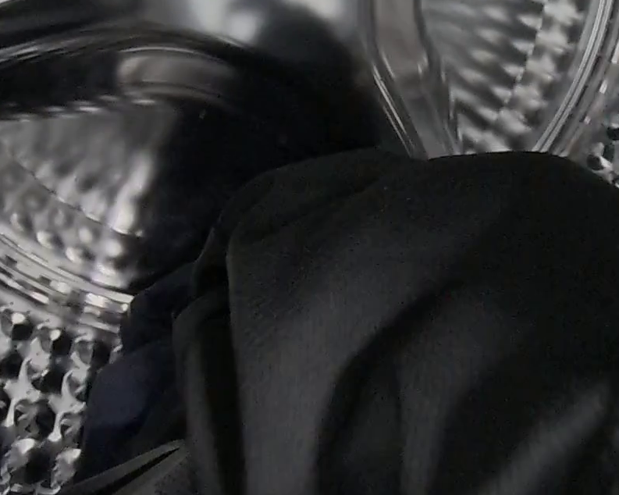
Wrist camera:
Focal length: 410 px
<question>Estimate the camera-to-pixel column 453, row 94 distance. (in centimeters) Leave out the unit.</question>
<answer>22</answer>
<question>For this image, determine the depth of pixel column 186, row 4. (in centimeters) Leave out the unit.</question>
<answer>17</answer>
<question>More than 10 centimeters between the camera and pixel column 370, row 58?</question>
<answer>Yes.</answer>
